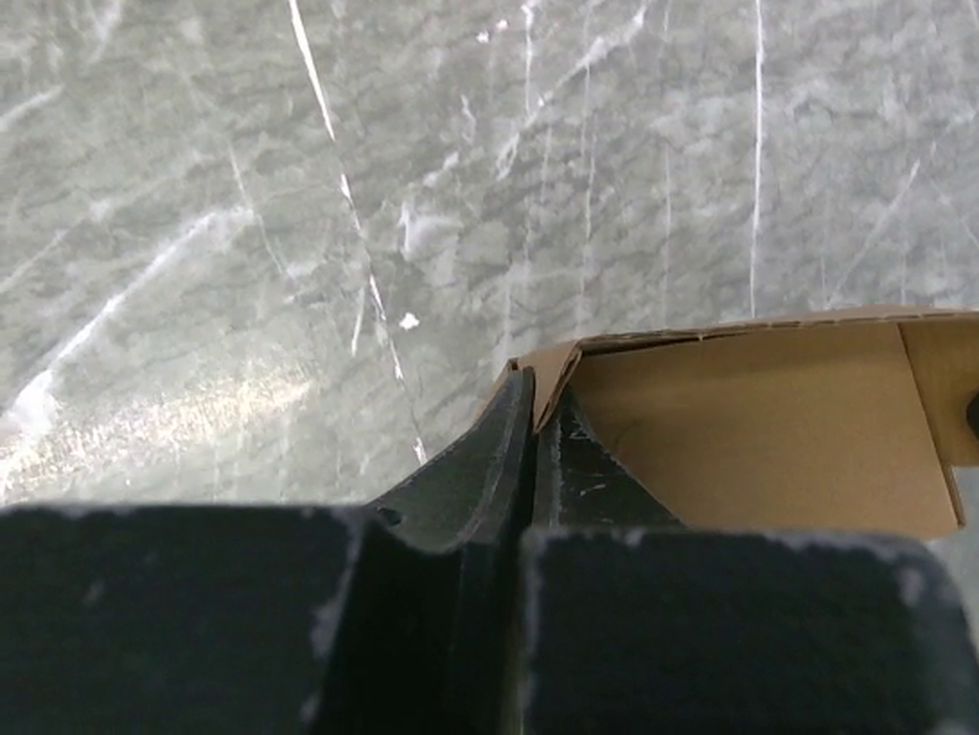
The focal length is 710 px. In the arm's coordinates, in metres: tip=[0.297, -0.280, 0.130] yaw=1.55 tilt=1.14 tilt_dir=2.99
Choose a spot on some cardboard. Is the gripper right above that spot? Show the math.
Cardboard: pixel (816, 419)
Spot straight below the gripper: (471, 428)
Gap right in the image ≈ 0.077 m
Gap up in the image ≈ -0.001 m
Image right, in the arm's axes = (cos(yaw), sin(yaw)) = (cos(1.55), sin(1.55)) = (0.021, 1.000)
Image up, in the arm's axes = (-sin(yaw), cos(yaw)) = (-1.000, 0.021)
Move = gap right × image right + gap up × image up = 0.077 × (0.021, 1.000) + (-0.001) × (-1.000, 0.021) = (0.003, 0.077) m
Target = tip + move = (0.297, -0.280) + (0.003, 0.077) = (0.300, -0.203) m
Distance to move = √(0.003² + 0.077²) = 0.077 m
Lined up (within 0.02 m)? 0.077 ≥ 0.02, so no
